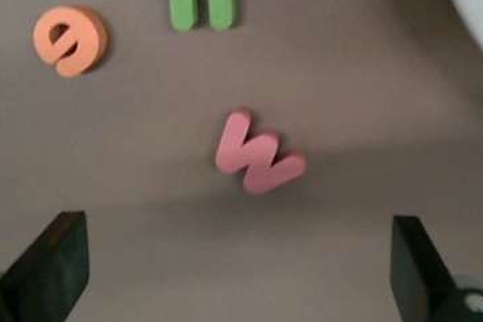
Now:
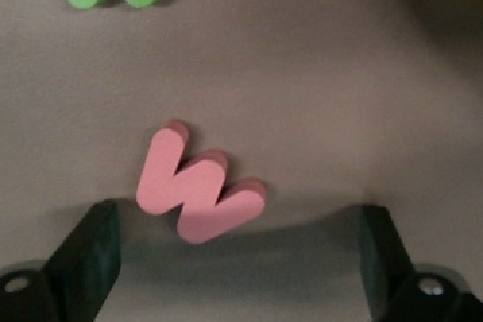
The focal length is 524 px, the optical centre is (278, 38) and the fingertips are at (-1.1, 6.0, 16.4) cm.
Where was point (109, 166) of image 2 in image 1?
[196, 139]
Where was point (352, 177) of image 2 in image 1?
[365, 148]
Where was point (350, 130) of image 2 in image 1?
[363, 114]
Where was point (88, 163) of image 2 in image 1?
[181, 137]
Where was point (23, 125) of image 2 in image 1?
[136, 110]
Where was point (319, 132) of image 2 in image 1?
[342, 115]
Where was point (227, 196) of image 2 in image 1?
[278, 161]
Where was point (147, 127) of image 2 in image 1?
[223, 112]
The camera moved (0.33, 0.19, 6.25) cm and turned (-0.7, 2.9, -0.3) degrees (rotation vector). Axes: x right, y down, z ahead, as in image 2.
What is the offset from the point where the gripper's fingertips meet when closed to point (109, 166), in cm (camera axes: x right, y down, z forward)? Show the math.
In image 1: (196, 139)
Lens distortion: small
With the camera's turn undone = (196, 139) rotated by (0.7, -2.9, 0.3) degrees = (168, 133)
Disparity in x = 168 − 109 = 59 px
Pixels from centre = 168 − 278 = -110 px
Depth = (focal length × move right − pixels from centre × move ahead) ÷ disparity = (524 × 0.33 − (-110) × 6.25) ÷ 59 = (172.92 − (-687.5)) ÷ 59 = 860.42 ÷ 59 = 14.6 cm
Right of the camera = (x − centre x) × depth ÷ focal length = (109 − 278) × 14.6 ÷ 524 = -4.7 cm
Down from the camera = (y − centre y) × depth ÷ focal length = (166 − 38) × 14.6 ÷ 524 = 3.6 cm
Offset = (right, down, depth) − fingertips = (-4.7, 3.6, 14.6) − (-1.1, 6.0, 16.4) = (-3.6, -2.4, -1.8) cm
Is that point where the fingertips would close? no
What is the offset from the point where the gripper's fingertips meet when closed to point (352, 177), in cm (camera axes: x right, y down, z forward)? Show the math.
In image 1: (365, 148)
Lens distortion: small
With the camera's turn undone = (365, 148) rotated by (0.7, -2.9, 0.3) degrees = (337, 141)
Disparity in y = 141 − 177 = -36 px
Pixels from centre = 141 − 38 = 103 px
Depth = (focal length × move down − pixels from centre × move ahead) ÷ disparity = (524 × 0.19 − 103 × 6.25) ÷ (-36) = (99.56 − 643.75) ÷ (-36) = -544.19 ÷ (-36) = 15.1 cm
Right of the camera = (x − centre x) × depth ÷ focal length = (352 − 278) × 15.1 ÷ 524 = 2.1 cm
Down from the camera = (y − centre y) × depth ÷ focal length = (177 − 38) × 15.1 ÷ 524 = 4.0 cm
Offset = (right, down, depth) − fingertips = (2.1, 4.0, 15.1) − (-1.1, 6.0, 16.4) = (3.2, -2.0, -1.3) cm
Is that point where the fingertips would close? no
